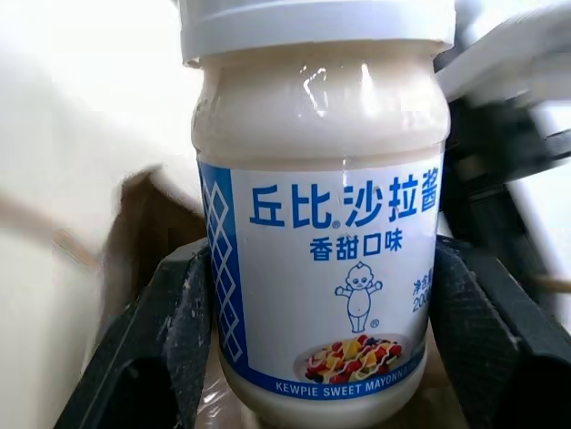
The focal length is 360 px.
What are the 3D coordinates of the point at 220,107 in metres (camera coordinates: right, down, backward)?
(-0.012, -0.019, -0.064)

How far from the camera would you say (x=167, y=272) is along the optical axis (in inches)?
2.86

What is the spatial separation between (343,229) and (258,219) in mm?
15

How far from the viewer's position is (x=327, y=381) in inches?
2.76

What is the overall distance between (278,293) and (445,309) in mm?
37

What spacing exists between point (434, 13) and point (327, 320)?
56 mm

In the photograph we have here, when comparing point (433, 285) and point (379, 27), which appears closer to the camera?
point (379, 27)

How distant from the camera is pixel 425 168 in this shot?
6.5 cm

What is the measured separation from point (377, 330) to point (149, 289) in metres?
0.045

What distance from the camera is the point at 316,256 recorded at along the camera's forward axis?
0.063m

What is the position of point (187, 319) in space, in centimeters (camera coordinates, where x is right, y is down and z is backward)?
(-1.9, 2.0, -6.8)

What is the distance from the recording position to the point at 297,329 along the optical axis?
0.068 metres

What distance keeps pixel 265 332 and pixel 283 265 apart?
15 mm

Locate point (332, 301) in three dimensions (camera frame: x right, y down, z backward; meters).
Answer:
(0.009, 0.016, -0.066)

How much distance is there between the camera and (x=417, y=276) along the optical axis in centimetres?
7.1

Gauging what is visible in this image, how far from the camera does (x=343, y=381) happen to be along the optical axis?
70 millimetres

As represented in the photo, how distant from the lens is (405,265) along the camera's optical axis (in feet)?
0.223

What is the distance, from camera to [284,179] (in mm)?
60

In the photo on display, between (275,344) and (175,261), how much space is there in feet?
0.089

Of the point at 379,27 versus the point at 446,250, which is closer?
the point at 379,27

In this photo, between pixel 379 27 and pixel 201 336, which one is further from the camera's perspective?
pixel 201 336
